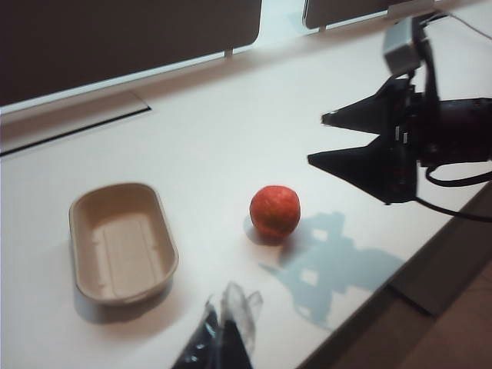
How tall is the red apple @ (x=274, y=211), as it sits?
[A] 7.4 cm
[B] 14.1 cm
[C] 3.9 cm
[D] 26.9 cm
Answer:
A
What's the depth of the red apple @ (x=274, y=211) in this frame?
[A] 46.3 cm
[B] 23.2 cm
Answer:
A
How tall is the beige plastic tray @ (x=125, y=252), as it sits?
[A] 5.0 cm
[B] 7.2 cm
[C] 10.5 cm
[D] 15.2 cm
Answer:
A
